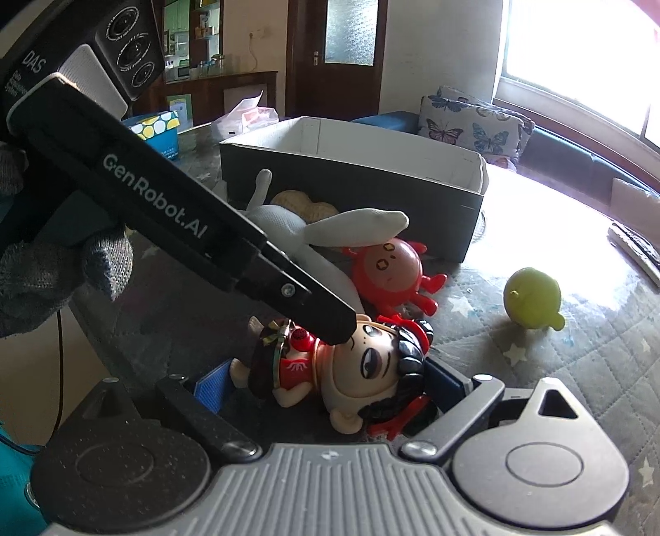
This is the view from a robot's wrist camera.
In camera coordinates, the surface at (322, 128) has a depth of 431 millimeters.
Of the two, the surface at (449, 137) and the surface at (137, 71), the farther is the surface at (449, 137).
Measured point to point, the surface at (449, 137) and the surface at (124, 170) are 1748 millimeters apart.
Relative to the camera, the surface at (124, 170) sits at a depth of 61 millimeters.
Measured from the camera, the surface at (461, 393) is 95 millimeters away.
